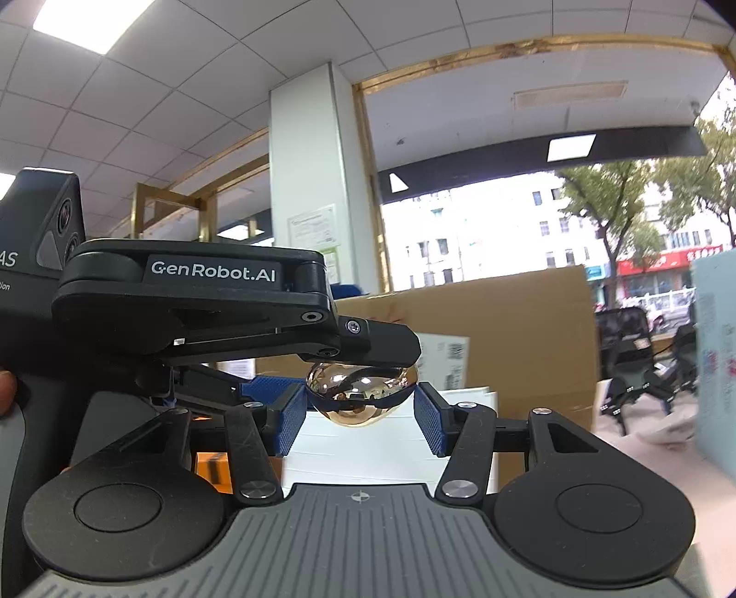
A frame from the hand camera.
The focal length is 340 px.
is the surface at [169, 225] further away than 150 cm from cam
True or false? true
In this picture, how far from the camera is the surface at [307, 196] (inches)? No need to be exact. It's 74 in away.
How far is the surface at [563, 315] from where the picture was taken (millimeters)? 284 mm, roughly.
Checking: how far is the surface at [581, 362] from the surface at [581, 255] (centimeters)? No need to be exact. The distance is about 391 cm.
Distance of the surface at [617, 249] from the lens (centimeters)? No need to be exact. It's about 308 cm away.
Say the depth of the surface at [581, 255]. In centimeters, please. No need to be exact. 332 cm, roughly.
